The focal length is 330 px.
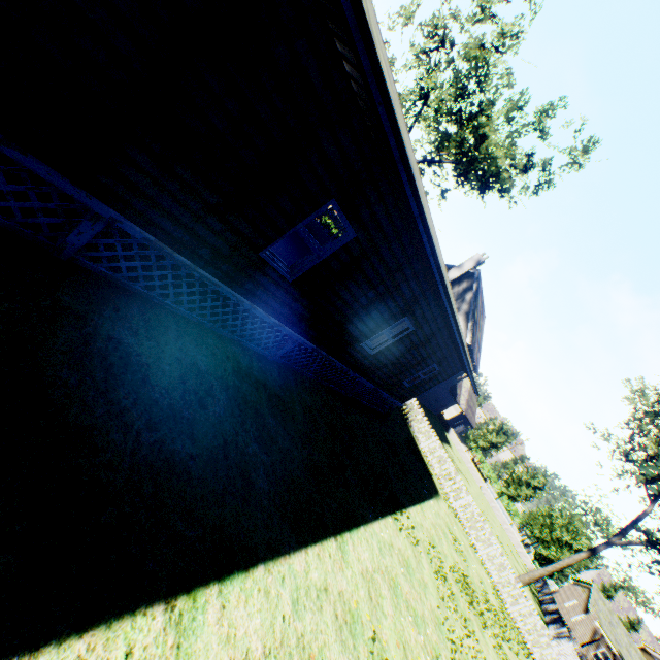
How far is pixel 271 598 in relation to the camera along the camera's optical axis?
446 cm

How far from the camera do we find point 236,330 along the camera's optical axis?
26.1 feet

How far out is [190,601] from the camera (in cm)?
352

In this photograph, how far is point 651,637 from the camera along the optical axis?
7275 cm

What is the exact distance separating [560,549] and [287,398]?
47.4 meters

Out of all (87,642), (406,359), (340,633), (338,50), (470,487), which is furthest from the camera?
(470,487)

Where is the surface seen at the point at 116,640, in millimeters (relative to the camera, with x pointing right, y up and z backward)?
(-1822, -2648, -2811)

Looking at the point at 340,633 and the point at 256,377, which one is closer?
the point at 340,633

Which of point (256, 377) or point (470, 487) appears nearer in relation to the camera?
point (256, 377)

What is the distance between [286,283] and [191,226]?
2.17 m

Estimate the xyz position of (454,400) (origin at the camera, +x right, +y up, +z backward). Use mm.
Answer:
(15710, -8930, -41719)

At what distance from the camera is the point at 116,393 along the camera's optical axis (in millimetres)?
4141

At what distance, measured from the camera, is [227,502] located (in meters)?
4.72

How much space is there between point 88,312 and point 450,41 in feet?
105

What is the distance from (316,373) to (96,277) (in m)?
6.77

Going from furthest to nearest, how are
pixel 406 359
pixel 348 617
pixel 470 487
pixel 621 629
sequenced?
pixel 621 629 > pixel 470 487 > pixel 406 359 > pixel 348 617

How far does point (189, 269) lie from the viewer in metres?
5.36

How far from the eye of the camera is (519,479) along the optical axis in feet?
142

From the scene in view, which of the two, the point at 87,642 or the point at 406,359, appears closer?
the point at 87,642

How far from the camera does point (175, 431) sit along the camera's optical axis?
15.2 feet

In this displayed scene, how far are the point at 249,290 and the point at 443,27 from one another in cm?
2839

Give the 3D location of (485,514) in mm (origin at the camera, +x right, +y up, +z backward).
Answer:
(14844, -17606, -31562)

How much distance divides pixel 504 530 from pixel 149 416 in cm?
4816
